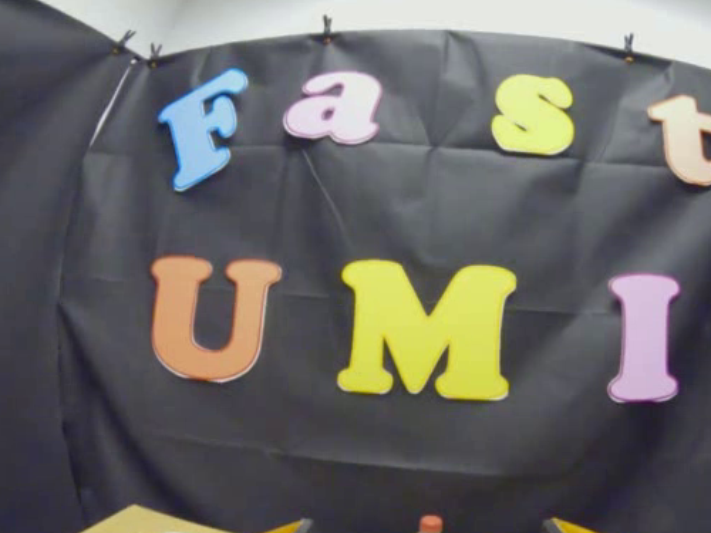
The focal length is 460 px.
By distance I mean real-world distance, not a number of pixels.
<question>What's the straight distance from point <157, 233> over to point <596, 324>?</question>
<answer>107.2 cm</answer>
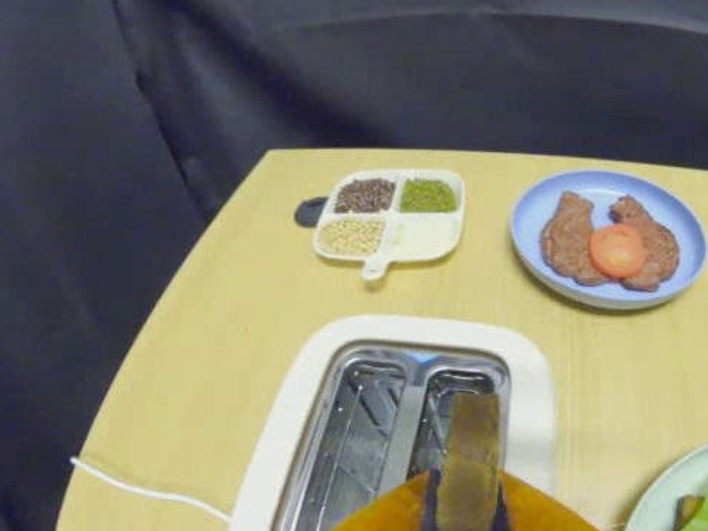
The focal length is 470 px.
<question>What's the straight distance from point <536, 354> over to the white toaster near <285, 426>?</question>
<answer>11.9 cm</answer>
